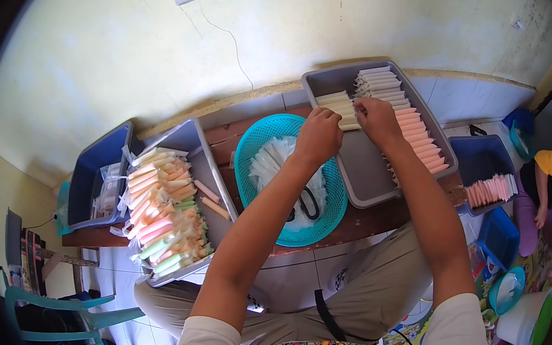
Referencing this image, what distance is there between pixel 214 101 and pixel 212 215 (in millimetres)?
372

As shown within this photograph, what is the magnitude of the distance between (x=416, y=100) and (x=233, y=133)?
557 millimetres

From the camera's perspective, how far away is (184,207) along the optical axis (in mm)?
512

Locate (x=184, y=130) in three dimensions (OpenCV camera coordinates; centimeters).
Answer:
(-28.2, -13.1, 57.7)

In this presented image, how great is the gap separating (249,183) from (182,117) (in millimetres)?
379

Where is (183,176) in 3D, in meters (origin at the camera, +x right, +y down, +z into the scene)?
(-0.263, 0.009, 0.542)

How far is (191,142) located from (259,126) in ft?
0.808

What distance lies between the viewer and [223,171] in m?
0.637

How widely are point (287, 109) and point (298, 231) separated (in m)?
0.407

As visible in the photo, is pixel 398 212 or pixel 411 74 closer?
pixel 398 212

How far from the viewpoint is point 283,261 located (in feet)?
2.527

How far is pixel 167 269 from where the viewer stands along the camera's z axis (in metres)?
0.381

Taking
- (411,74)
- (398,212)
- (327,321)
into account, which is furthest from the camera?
(411,74)

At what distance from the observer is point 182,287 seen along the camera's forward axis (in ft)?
1.334

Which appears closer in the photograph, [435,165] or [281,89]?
[435,165]

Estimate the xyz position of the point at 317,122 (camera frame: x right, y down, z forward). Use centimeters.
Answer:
(7.8, -9.7, 37.8)

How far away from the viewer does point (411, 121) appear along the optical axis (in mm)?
445

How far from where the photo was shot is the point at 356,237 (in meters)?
0.465

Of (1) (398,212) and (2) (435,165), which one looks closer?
(2) (435,165)

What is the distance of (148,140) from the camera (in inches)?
25.28

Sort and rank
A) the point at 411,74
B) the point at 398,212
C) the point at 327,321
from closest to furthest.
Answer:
1. the point at 327,321
2. the point at 398,212
3. the point at 411,74

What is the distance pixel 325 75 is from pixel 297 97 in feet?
0.475

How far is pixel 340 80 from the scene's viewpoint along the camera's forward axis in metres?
0.546
